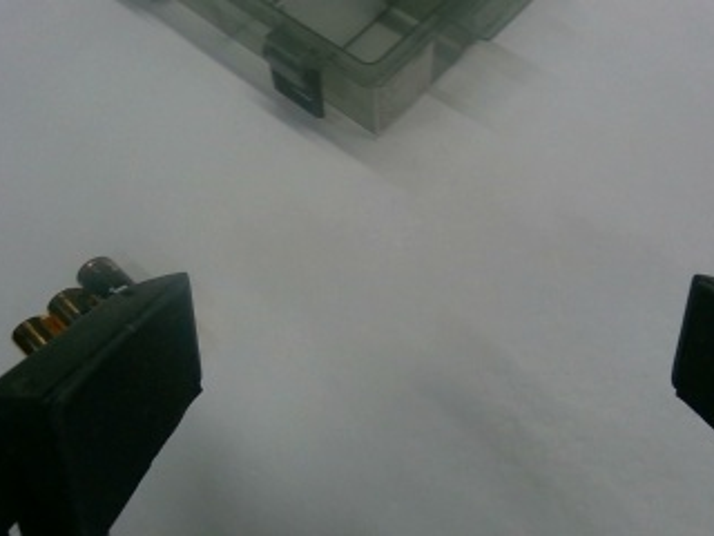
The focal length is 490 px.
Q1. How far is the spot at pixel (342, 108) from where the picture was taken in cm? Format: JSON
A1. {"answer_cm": 20.6}

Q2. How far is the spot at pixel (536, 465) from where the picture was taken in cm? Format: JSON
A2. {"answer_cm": 15.2}

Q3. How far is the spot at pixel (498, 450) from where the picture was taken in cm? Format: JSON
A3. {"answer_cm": 15.5}

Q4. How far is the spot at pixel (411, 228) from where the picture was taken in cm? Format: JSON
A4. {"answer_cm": 18.8}

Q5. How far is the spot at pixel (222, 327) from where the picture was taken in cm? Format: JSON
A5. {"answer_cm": 18.1}

